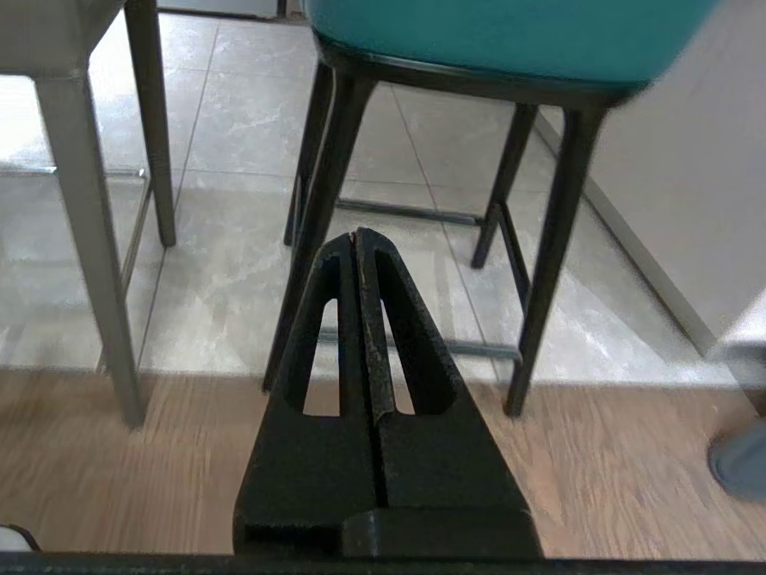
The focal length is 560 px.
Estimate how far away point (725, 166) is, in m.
0.923
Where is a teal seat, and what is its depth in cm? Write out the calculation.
Pixel: (565, 17)
Opposite edges: (309, 19), (701, 19)
Span in pixels = 701 - 309 = 392 px
Real span ≈ 35.5 cm
Depth = focal length × real span / span in pixels = 560 × 35.5 / 392 = 50.7 cm
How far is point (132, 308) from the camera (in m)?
0.988
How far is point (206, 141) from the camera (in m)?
1.440
